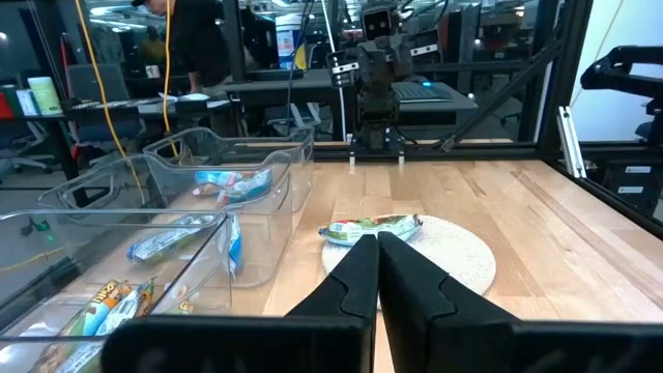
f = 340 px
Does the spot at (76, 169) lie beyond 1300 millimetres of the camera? yes
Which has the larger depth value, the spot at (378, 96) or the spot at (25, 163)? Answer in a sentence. Depth comparison of the spot at (378, 96) and the spot at (25, 163): the farther is the spot at (25, 163).
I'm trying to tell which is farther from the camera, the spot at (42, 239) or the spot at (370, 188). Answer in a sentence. From the camera's viewpoint, the farther of the spot at (42, 239) and the spot at (370, 188) is the spot at (370, 188).
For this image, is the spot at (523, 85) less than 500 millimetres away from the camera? no
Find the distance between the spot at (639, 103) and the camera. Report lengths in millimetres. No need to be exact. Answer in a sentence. The spot at (639, 103) sits 710 millimetres from the camera.
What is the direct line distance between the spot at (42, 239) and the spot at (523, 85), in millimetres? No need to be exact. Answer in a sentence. The spot at (523, 85) lies at a distance from the spot at (42, 239) of about 869 millimetres.
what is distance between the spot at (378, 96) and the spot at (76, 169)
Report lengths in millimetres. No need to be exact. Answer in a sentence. In the real scene, the spot at (378, 96) and the spot at (76, 169) are separated by 3112 millimetres, point to point.
